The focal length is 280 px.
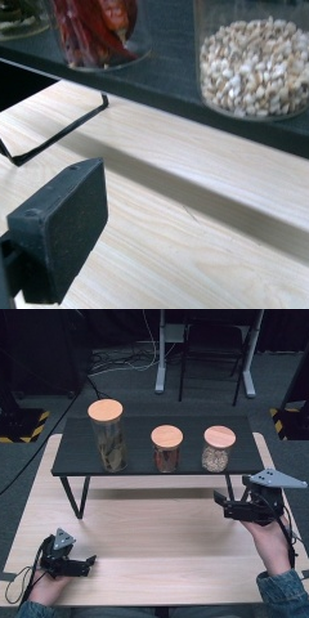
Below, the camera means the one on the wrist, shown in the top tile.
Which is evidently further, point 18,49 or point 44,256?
point 18,49

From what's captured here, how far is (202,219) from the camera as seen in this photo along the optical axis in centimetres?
34.6

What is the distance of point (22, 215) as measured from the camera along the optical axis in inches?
2.57

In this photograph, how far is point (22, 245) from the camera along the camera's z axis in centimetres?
6.6

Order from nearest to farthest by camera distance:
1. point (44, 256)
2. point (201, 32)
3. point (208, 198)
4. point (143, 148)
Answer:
point (44, 256), point (201, 32), point (208, 198), point (143, 148)

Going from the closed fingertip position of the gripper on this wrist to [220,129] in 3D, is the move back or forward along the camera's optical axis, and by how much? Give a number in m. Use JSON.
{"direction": "forward", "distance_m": 0.038}

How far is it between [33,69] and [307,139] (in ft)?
0.69

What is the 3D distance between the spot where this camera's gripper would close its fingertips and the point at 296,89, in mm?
55

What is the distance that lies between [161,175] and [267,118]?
11.52 inches

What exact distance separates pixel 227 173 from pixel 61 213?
352mm

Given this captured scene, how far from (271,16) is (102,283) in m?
0.30

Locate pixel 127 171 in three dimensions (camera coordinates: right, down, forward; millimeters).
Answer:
(-37, 26, 426)

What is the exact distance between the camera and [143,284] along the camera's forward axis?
0.979ft

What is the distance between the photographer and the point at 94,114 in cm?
55.4

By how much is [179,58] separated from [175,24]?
0.249 ft

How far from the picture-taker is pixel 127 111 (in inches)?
21.63

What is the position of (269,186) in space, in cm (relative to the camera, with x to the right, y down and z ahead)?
(15.9, 4.4, 36.9)

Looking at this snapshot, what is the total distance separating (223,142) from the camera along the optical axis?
44.9cm

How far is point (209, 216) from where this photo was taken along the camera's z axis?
34.7 cm

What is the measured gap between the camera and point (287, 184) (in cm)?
36.5

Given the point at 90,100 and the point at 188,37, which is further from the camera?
the point at 90,100

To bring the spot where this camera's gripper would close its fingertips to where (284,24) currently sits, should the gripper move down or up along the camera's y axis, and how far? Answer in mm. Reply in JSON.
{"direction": "up", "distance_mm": 60}

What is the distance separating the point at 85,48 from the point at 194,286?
245 mm

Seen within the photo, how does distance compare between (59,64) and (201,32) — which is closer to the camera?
(201,32)

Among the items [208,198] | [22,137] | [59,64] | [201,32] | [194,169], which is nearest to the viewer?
[201,32]

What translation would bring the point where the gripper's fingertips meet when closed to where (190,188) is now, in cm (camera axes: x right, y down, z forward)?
(2.7, 4.1, 27.5)

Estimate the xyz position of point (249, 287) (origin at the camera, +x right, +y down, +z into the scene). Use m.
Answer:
(0.098, 0.138, 0.277)
